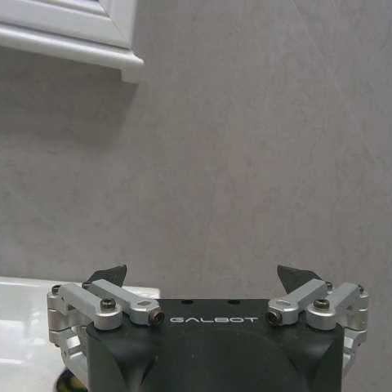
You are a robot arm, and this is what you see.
Q1. The grey wall at pixel <257, 148> and the spot at pixel <321, 150>: distance? A rough figure will do.
A1. Measured in 3D, the distance from the grey wall at pixel <257, 148> to the spot at pixel <321, 150> is 5 in.

Q2. For this image, determine the depth of the grey wall at pixel <257, 148>. A rough figure will do.
A2. The grey wall at pixel <257, 148> appears at a camera distance of 24 in.

Q3. Find the distance between the spot at pixel <253, 270> and the camera. A rough figure will do.
A3. Seen from the camera, the spot at pixel <253, 270> lies at a depth of 26 in.

Q4. Depth to the spot at pixel <331, 185>, please. A rough figure will do.
A4. The spot at pixel <331, 185> appears at a camera distance of 26 in.

Q5. Along the viewing direction, how far away is the spot at pixel <343, 60>? A rough figure will do.
A5. The estimated depth of the spot at pixel <343, 60> from the camera is 24 in.

Q6. Estimate the true distance between the spot at pixel <260, 165> and the spot at pixel <331, 185>. A rough figure will do.
A6. The straight-line distance between the spot at pixel <260, 165> and the spot at pixel <331, 185> is 6 in.

Q7. how far away is the spot at pixel <380, 173> from the camera in this shot
A rough figure will do.
A7. The spot at pixel <380, 173> has a depth from the camera of 27 in.

